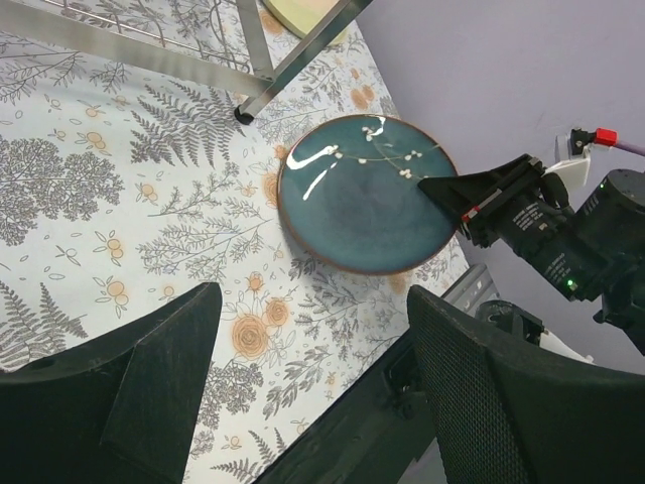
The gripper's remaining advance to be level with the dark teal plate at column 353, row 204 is 258 millimetres.
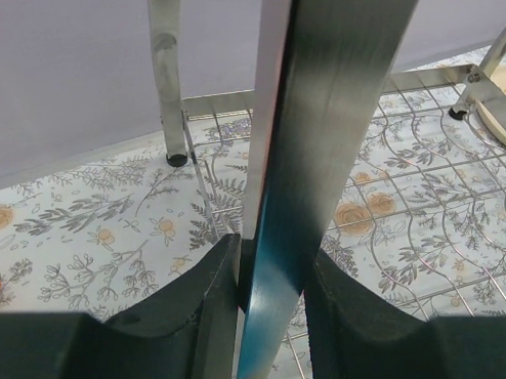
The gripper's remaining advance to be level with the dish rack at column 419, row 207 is 196 millimetres.
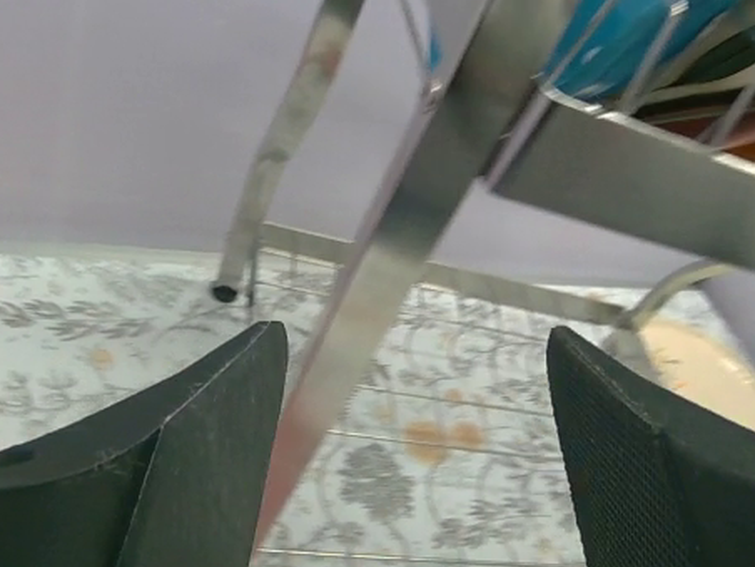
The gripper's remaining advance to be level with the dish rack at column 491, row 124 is 40 millimetres.
